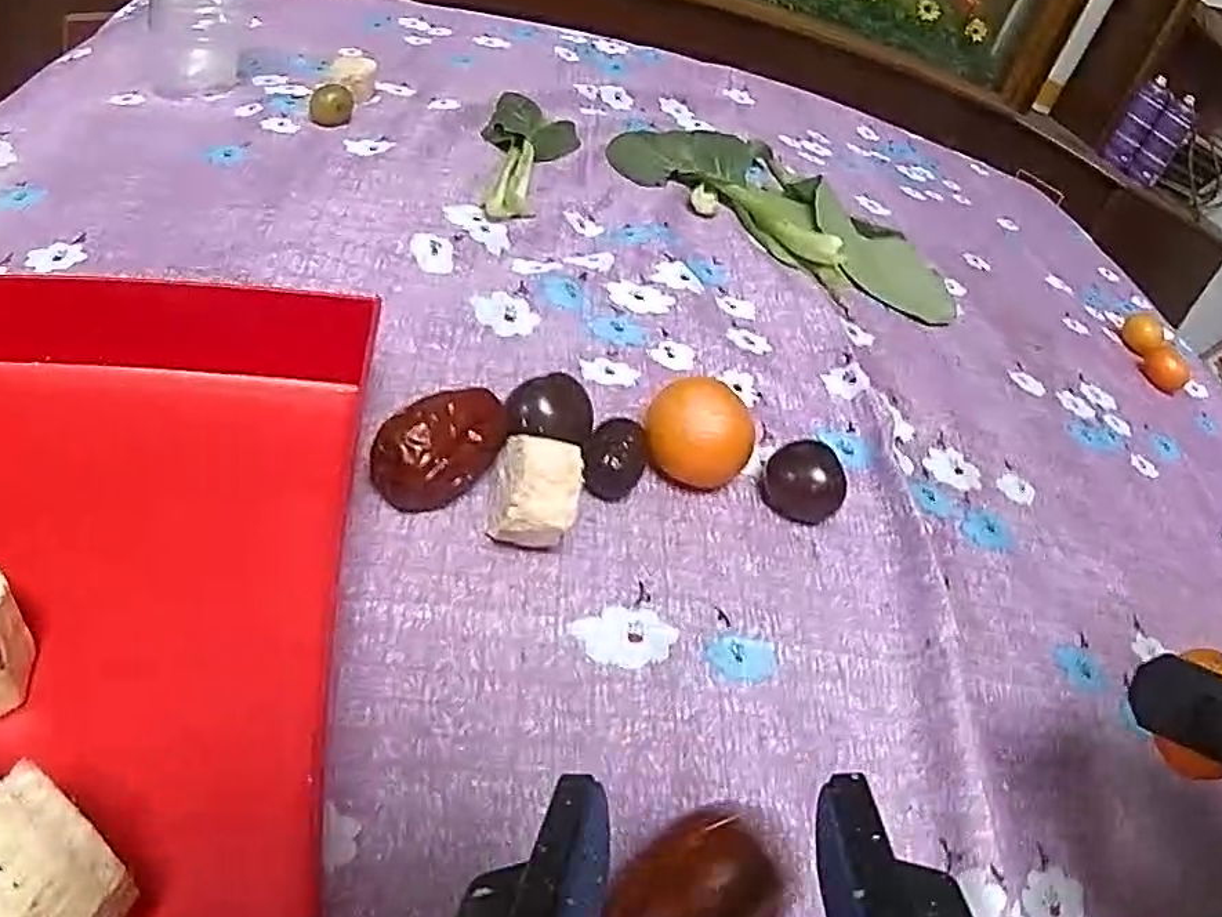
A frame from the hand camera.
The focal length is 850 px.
How wide does the orange at (697, 423) measure (meters)? A rough figure will do. Just the number.
0.03
Does the wrinkled date at (437, 449) measure less than 0.04 m from side to side? Answer yes or no.
Yes
How far is the brown date at (697, 903) from where the picture was taken (meters)? A rough figure will do. Just the number.
0.15
Along the viewing direction, how far away is the orange at (697, 423) (meters)? A rough figure will do. Just the number.
0.25
